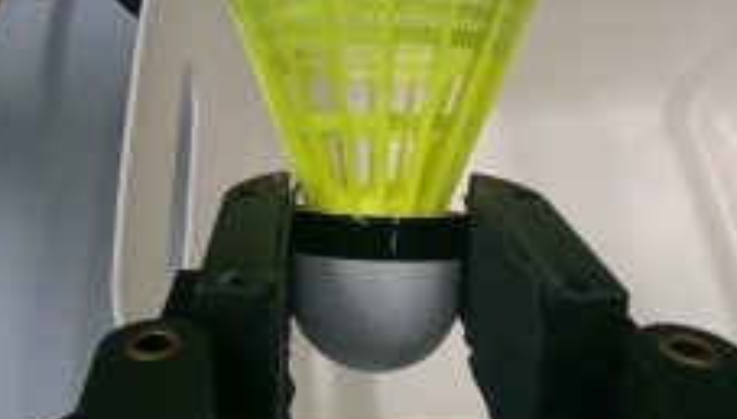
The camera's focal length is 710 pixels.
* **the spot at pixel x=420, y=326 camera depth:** 9.4cm.
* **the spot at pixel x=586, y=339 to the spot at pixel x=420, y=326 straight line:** 2.5cm.
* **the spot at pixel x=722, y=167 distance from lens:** 34.2cm.
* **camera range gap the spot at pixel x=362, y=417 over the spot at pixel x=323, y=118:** 20.4cm.
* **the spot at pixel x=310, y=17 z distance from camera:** 7.9cm.
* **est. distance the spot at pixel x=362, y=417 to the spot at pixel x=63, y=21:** 26.8cm.
